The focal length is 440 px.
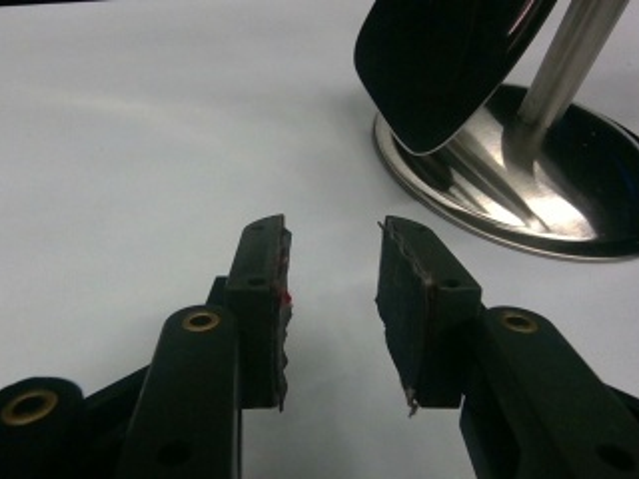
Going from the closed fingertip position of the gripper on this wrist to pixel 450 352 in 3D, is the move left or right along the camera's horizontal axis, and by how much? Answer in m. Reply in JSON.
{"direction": "right", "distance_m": 0.019}

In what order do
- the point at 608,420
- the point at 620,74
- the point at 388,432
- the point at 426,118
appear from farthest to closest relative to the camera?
the point at 620,74, the point at 426,118, the point at 388,432, the point at 608,420

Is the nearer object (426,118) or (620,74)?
(426,118)

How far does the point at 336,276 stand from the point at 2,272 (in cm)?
11.6

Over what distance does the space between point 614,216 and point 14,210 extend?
0.806 feet

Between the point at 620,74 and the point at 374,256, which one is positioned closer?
the point at 374,256

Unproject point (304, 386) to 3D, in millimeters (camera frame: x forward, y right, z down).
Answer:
(126, -5, 43)

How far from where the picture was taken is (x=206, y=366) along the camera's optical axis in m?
0.06

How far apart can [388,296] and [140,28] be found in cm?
28.6

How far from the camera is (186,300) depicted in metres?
0.14

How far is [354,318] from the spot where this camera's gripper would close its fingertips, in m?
0.04

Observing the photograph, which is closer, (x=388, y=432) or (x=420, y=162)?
(x=388, y=432)

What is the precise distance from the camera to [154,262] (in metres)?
0.15

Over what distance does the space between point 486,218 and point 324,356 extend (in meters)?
0.09

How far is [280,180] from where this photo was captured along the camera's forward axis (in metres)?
0.19

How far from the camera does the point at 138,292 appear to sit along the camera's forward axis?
142 millimetres

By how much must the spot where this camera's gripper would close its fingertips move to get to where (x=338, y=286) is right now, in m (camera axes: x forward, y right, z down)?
(0.041, 0.003, 0.014)

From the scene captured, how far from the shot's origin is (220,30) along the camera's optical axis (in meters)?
0.30

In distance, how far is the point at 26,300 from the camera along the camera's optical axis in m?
0.14

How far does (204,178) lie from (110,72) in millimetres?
115

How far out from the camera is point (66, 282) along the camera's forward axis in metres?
0.14

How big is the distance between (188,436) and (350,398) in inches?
3.29

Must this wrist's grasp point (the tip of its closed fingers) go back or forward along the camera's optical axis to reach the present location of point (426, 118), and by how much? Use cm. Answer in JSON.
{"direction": "forward", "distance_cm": 4.1}

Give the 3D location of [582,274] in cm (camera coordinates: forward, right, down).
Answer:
(16.9, 9.9, 1.3)

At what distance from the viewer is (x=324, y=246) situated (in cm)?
16.6

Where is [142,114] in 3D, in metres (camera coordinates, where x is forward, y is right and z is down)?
(0.217, -0.091, -0.064)

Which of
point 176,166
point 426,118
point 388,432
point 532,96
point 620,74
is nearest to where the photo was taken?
point 388,432
